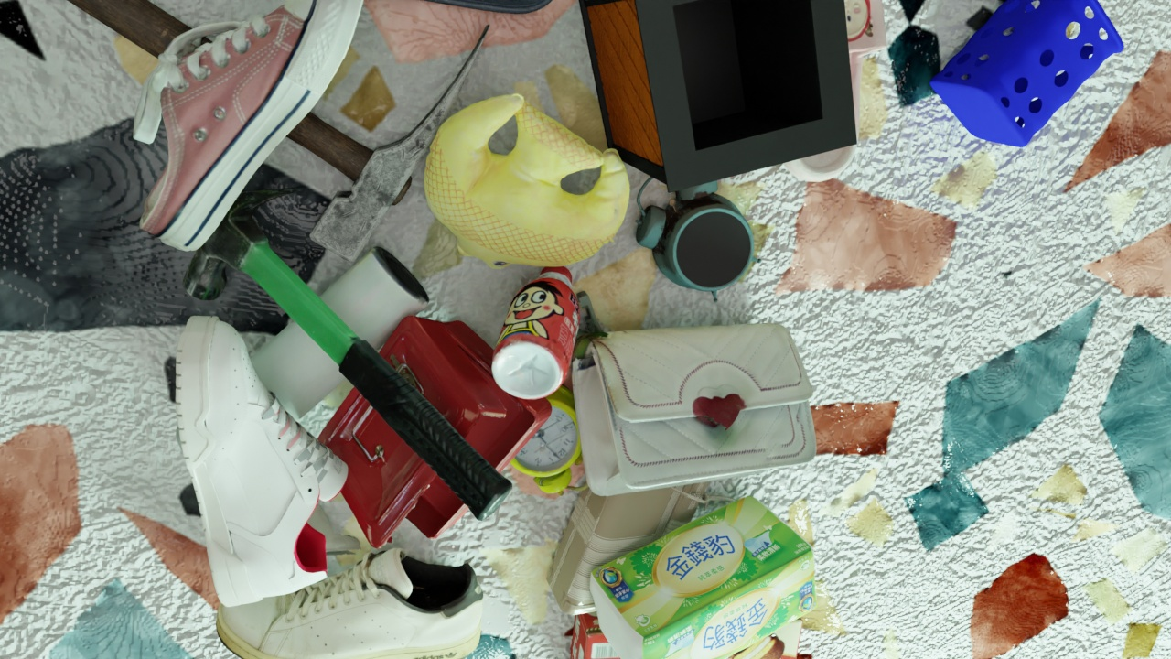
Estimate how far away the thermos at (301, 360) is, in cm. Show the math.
Edge pixels: (270, 393), (407, 268)
True size parallel to the image plane ≈ 15.5 cm
Apparent size = √((407 − 270)² + (393 − 268)²) = 185 px
Focal length ≈ 840 px
Depth = focal length × true size ÷ apparent size = 840 × 15.5 ÷ 185 = 70.4 cm
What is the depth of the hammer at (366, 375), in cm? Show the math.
Edge pixels: (198, 249), (511, 490)
True size parallel to the image plane ≈ 29.3 cm
Apparent size = √((511 − 198)² + (490 − 249)²) = 395 px
Depth = focal length × true size ÷ apparent size = 840 × 29.3 ÷ 395 = 62.3 cm
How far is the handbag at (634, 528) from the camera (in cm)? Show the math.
Edge pixels: (563, 611), (720, 484)
True size parallel to the image plane ≈ 20.4 cm
Apparent size = √((720 − 563)² + (611 − 484)²) = 202 px
Depth = focal length × true size ÷ apparent size = 840 × 20.4 ÷ 202 = 84.8 cm
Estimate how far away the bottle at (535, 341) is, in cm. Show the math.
Edge pixels: (554, 266), (527, 400)
True size parallel to the image plane ≈ 11.3 cm
Apparent size = √((554 − 527)² + (400 − 266)²) = 137 px
Depth = focal length × true size ÷ apparent size = 840 × 11.3 ÷ 137 = 69.3 cm
